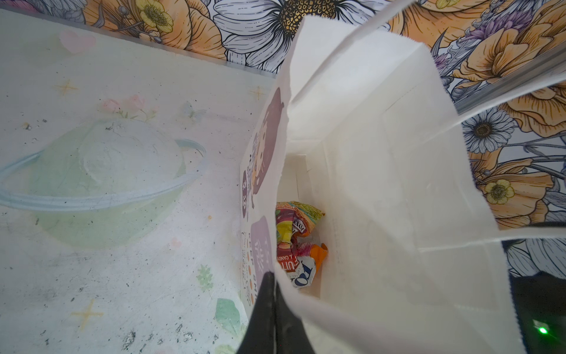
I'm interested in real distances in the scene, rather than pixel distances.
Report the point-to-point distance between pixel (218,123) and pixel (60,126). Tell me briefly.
~23.6cm
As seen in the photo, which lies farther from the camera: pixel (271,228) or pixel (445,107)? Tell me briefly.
Pixel (445,107) sits farther back.
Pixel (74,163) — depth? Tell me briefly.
About 29.6cm.
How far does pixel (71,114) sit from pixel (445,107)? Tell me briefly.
Close to 49.1cm.
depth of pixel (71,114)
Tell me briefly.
Maybe 31.6cm.
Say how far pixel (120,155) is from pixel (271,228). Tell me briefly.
Somewhere around 33.2cm.
